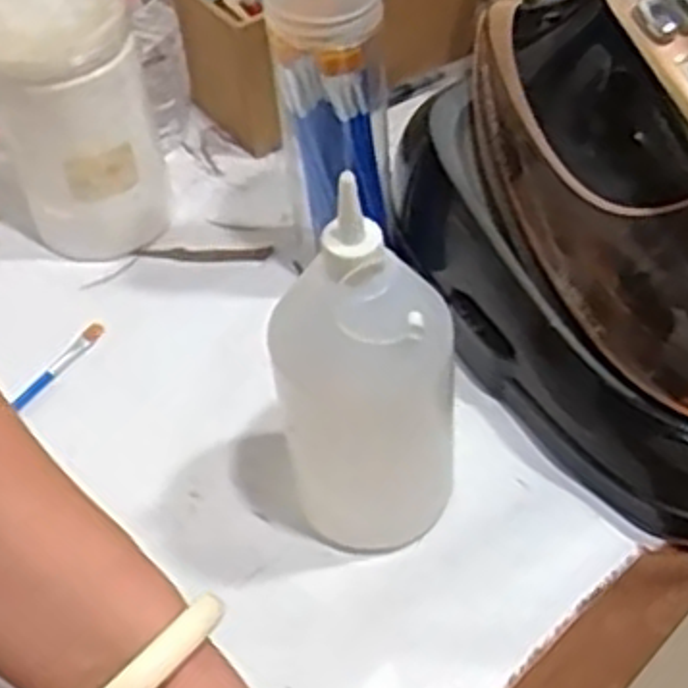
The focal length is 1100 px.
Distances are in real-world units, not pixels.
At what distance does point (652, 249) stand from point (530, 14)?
14.7cm

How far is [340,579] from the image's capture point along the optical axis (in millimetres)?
533

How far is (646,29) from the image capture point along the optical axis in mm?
468

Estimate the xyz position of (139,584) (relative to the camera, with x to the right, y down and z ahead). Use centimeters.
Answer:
(-7.3, 8.6, 40.6)

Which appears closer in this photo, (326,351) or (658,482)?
(326,351)

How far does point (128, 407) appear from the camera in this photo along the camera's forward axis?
0.649 meters

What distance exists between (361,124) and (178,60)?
0.204 m

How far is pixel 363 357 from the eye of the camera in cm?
44.3

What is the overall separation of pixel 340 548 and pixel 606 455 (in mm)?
139

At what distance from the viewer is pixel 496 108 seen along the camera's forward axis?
57.0cm

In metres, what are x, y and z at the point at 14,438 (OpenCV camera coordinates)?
(-0.117, 0.034, 0.408)

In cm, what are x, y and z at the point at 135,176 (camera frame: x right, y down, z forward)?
(-12.0, -9.8, 65.1)

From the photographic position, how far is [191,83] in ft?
2.475

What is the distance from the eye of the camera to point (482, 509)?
1.816 ft

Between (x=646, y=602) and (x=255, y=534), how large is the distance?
0.194m

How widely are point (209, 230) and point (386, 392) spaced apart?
27.1cm

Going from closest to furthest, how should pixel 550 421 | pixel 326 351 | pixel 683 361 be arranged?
1. pixel 326 351
2. pixel 683 361
3. pixel 550 421

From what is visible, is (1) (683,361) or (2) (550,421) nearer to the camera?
(1) (683,361)

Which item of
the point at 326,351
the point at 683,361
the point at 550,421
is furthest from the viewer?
the point at 550,421

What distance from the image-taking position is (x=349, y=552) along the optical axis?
0.541 metres

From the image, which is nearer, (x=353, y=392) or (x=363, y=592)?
(x=353, y=392)

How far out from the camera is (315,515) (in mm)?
547

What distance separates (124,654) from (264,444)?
0.193 m
